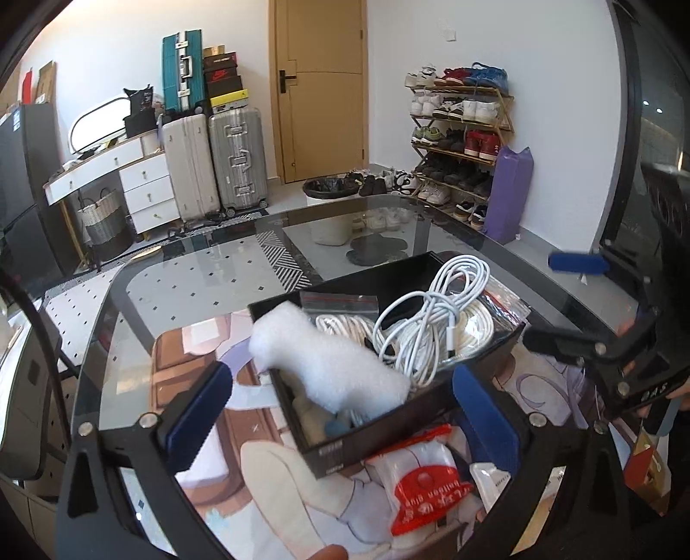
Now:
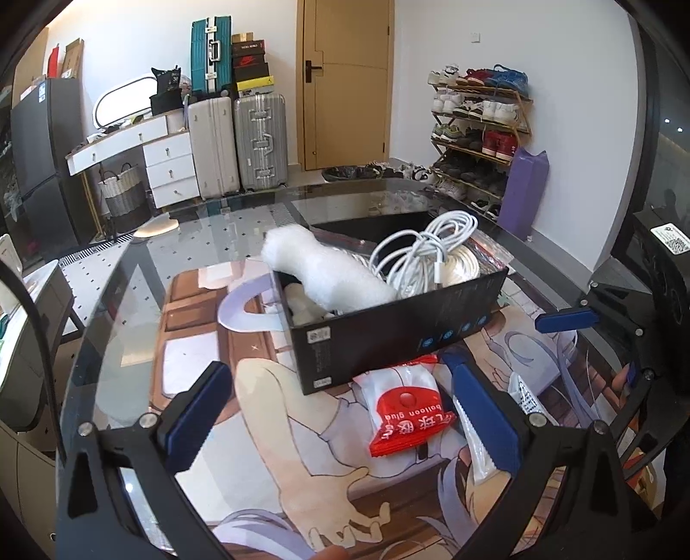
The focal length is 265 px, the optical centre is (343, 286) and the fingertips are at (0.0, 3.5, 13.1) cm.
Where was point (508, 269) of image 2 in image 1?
[524, 322]
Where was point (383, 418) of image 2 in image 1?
[402, 502]
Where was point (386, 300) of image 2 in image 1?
[400, 399]
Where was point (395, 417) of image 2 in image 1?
[415, 502]
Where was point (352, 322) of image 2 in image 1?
[366, 431]
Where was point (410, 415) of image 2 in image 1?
[429, 496]
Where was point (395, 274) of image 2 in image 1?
[405, 353]
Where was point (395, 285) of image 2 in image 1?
[406, 367]
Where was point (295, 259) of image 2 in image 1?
[292, 357]
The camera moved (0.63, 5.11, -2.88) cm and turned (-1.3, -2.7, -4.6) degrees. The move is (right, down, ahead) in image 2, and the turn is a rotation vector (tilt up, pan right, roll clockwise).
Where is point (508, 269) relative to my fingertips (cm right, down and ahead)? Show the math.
In image 1: (524, 322)
Lens distortion: too large to triangulate
Depth by eye: about 18.8 cm
Right of the camera: about 13.7 cm
Down from the camera: about -1.4 cm
Offset = (right, down, depth) - fingertips = (13.7, -1.4, 18.8) - (0.0, 3.5, 13.1) = (13.7, -4.9, 5.7) cm
Would closing now pinch that exact spot? no
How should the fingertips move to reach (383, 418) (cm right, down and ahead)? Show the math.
In image 1: (402, 502)
Lens distortion: too large to triangulate
Depth by eye: about 14.8 cm
Right of the camera: about 2.5 cm
Down from the camera: about 8.1 cm
Offset = (right, down, depth) - fingertips = (2.5, 8.1, 14.8) - (0.0, 3.5, 13.1) = (2.5, 4.6, 1.7) cm
Would closing now pinch that exact spot? no
